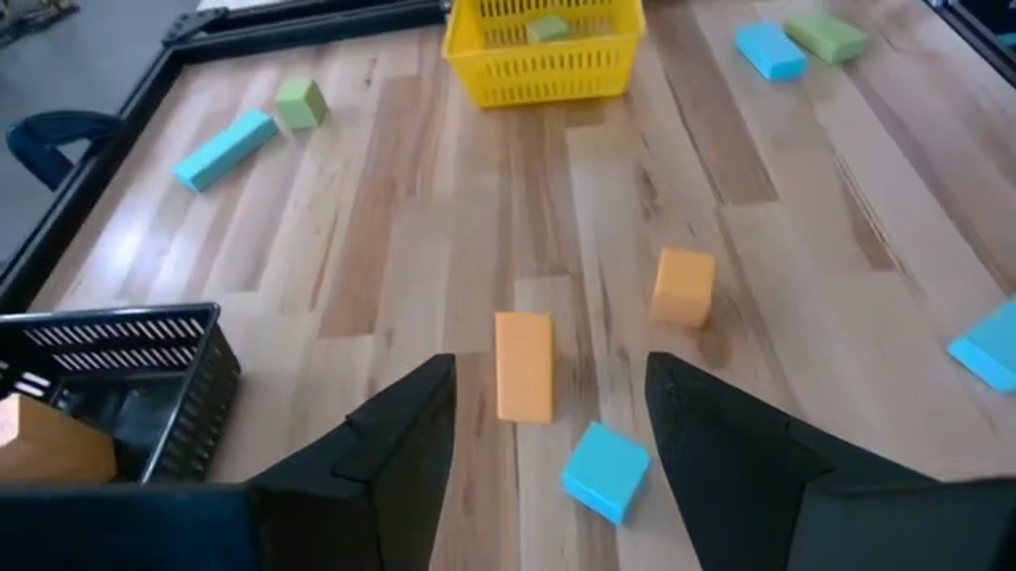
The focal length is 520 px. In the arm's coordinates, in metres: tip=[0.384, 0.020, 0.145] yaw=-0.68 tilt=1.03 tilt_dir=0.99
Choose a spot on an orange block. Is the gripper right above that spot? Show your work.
Orange block: pixel (524, 330)
Spot straight below the gripper: (590, 547)
Gap right in the picture ≈ -0.023 m
Gap up in the picture ≈ 0.092 m
Picture right, in the arm's axes = (cos(yaw), sin(yaw)) = (cos(-0.68), sin(-0.68)) = (0.778, -0.629)
Picture up, in the arm's axes = (-sin(yaw), cos(yaw)) = (0.629, 0.778)
Move = gap right × picture right + gap up × picture up = -0.023 × (0.778, -0.629) + 0.092 × (0.629, 0.778) = (0.040, 0.086) m
New position = tip + move = (0.384, 0.020) + (0.040, 0.086) = (0.424, 0.106) m
Length of the move = √(0.040² + 0.086²) = 0.095 m
Lined up (within 0.02 m)? 0.095 ≥ 0.02, so no
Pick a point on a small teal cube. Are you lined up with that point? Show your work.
Small teal cube: pixel (608, 465)
Spot straight below the gripper: (590, 547)
Gap right in the picture ≈ 0.011 m
Gap up in the picture ≈ 0.026 m
Picture right, in the arm's axes = (cos(yaw), sin(yaw)) = (cos(-0.68), sin(-0.68)) = (0.778, -0.629)
Picture up, in the arm's axes = (-sin(yaw), cos(yaw)) = (0.629, 0.778)
Move = gap right × picture right + gap up × picture up = 0.011 × (0.778, -0.629) + 0.026 × (0.629, 0.778) = (0.025, 0.013) m
New position = tip + move = (0.384, 0.020) + (0.025, 0.013) = (0.409, 0.033) m
Length of the move = √(0.025² + 0.013²) = 0.028 m
Lined up (within 0.02 m)? 0.028 ≥ 0.02, so no
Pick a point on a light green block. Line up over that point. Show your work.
Light green block: pixel (302, 105)
Spot straight below the gripper: (590, 547)
Gap right in the picture ≈ -0.213 m
Gap up in the picture ≈ 0.345 m
Picture right, in the arm's axes = (cos(yaw), sin(yaw)) = (cos(-0.68), sin(-0.68)) = (0.778, -0.629)
Picture up, in the arm's axes = (-sin(yaw), cos(yaw)) = (0.629, 0.778)
Move = gap right × picture right + gap up × picture up = -0.213 × (0.778, -0.629) + 0.345 × (0.629, 0.778) = (0.051, 0.402) m
New position = tip + move = (0.384, 0.020) + (0.051, 0.402) = (0.435, 0.422) m
Length of the move = √(0.051² + 0.402²) = 0.405 m
Lined up already (within 0.02 m)? 0.405 ≥ 0.02, so no
